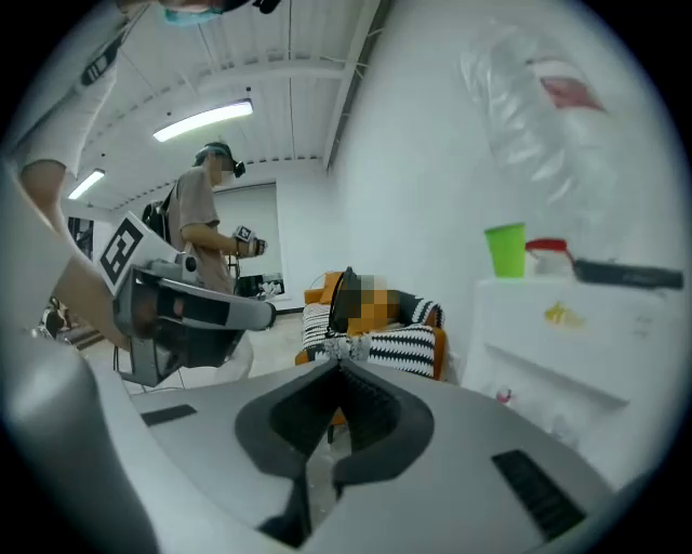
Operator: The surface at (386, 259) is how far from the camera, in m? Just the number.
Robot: 1.231
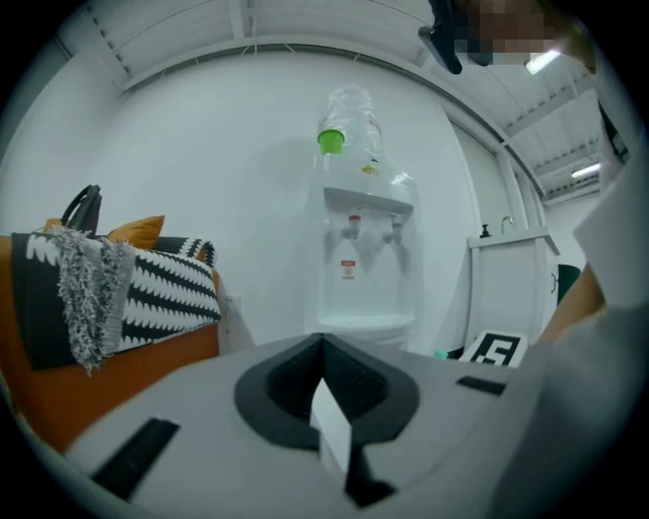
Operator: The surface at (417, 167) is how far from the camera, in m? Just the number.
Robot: 0.761
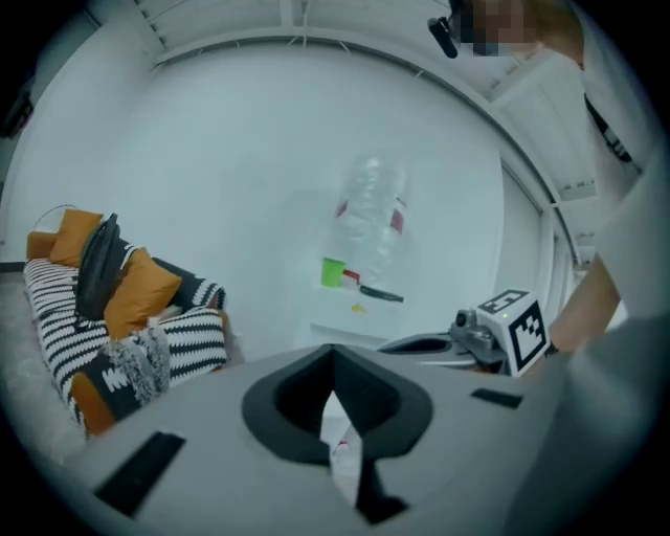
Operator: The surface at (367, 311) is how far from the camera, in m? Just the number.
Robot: 0.425
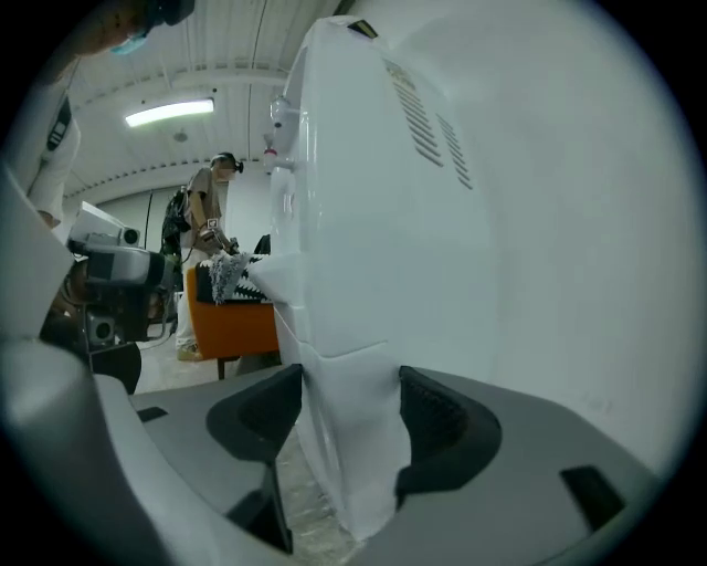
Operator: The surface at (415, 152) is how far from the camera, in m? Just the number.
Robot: 0.107
